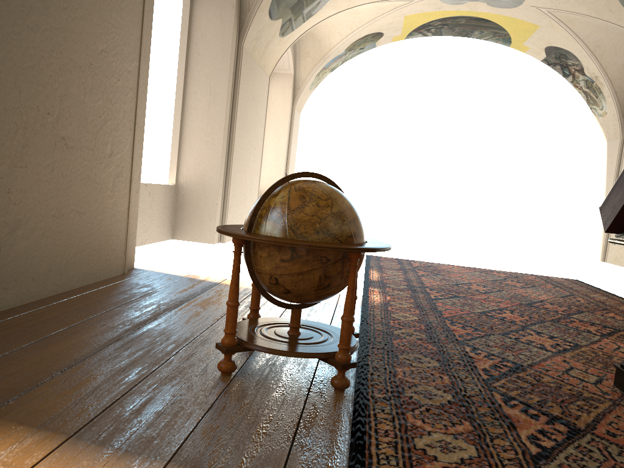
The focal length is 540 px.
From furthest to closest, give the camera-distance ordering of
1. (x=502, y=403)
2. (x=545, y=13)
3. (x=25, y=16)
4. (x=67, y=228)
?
1. (x=545, y=13)
2. (x=67, y=228)
3. (x=25, y=16)
4. (x=502, y=403)

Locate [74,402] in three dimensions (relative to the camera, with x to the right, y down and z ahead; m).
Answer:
(-1.32, 0.88, 3.00)

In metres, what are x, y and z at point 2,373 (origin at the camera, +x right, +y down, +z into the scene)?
(-1.89, 0.79, 3.29)

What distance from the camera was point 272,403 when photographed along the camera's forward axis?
3291 millimetres

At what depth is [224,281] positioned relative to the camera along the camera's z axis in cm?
714

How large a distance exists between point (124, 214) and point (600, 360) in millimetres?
5534

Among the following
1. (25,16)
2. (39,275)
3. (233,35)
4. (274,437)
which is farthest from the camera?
(233,35)

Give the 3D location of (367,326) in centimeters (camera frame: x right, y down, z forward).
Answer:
(56, 82, 540)

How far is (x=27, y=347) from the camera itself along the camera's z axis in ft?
12.5

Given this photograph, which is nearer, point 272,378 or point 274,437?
point 274,437

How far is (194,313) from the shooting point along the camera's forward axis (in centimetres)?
528

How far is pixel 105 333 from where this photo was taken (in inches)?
170

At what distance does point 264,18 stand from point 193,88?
2284 millimetres

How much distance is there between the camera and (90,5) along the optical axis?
5.47 meters

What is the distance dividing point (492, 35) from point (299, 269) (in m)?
18.3

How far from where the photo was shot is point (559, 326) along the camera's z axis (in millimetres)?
6405

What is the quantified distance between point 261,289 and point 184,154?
8.03 m

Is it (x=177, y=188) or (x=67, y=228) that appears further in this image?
(x=177, y=188)

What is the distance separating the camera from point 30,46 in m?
4.63

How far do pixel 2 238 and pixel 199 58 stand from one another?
24.4 feet

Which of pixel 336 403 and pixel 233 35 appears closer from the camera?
pixel 336 403

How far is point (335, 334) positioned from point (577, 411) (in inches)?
68.7

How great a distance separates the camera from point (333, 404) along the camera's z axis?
3375mm
